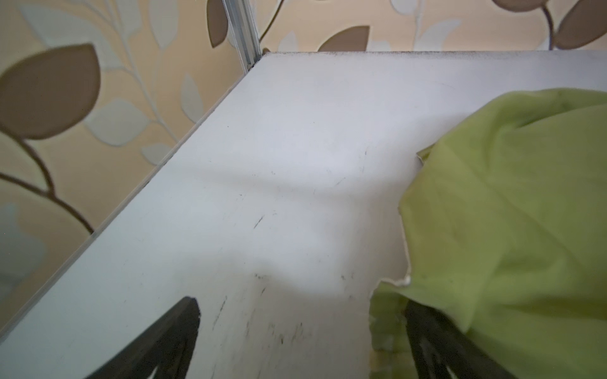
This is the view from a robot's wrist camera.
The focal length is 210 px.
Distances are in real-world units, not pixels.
Prompt: Please estimate how far the spot at pixel (172, 39) lies from the spot at pixel (208, 37).
Response: 8 cm

Prompt: Am I right that the spot at pixel (208, 37) is closer to the camera than the spot at pixel (434, 301), or not?
Response: no

Prompt: Camera-to-spot at pixel (232, 93) range?
Response: 33 cm

Prompt: Less than 37 cm from the camera: is that where the spot at pixel (108, 215) is?
Response: yes

Prompt: How much distance separates the camera from the spot at pixel (262, 151)?
Response: 25 cm

